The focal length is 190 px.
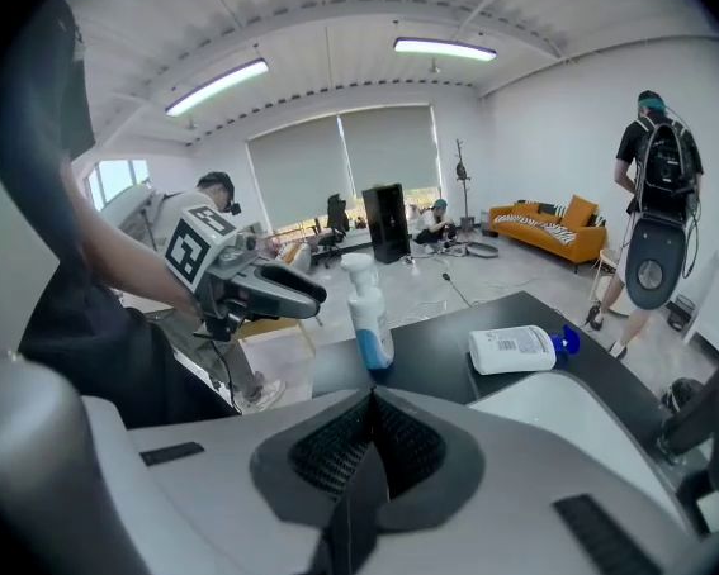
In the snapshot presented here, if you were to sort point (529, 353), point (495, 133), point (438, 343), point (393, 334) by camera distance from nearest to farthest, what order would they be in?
point (529, 353)
point (438, 343)
point (393, 334)
point (495, 133)

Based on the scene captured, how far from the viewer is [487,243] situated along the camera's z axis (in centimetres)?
267.2

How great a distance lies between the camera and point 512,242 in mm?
2522

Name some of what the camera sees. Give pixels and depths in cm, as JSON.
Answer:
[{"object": "flat bottle", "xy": [519, 350], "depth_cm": 19.7}]

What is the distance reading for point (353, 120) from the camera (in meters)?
2.839

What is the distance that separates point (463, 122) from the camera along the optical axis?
2.679 m

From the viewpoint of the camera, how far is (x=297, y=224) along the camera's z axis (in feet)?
11.653

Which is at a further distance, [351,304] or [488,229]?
[488,229]

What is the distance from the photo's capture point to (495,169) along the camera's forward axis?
111.69 inches

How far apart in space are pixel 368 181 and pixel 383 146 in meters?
0.722

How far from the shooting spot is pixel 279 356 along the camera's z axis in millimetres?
1479

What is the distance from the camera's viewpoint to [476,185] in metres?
3.091

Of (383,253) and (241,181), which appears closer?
(383,253)

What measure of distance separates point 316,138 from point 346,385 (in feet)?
13.019

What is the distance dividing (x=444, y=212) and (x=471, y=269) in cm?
98.5

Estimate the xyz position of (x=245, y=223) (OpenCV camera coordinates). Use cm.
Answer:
(-223.0, -124.5, 340.2)

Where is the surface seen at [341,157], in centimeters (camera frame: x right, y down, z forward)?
(-35.2, -234.0, 310.3)

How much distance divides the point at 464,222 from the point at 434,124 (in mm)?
1990
